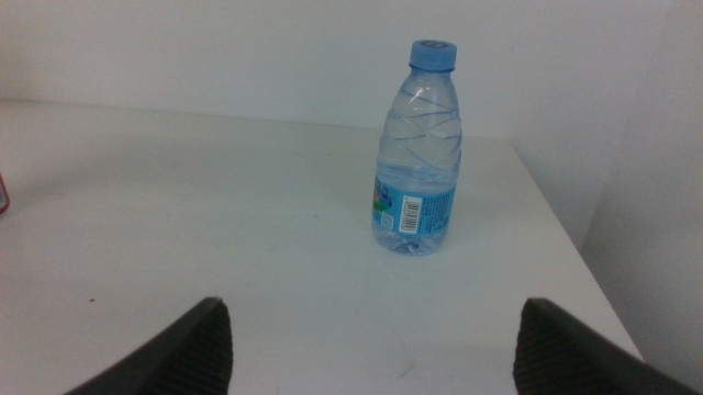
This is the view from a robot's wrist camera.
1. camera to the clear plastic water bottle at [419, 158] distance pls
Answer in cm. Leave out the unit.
37.3
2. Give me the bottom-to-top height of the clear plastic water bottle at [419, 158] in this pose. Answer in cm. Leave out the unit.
16.4
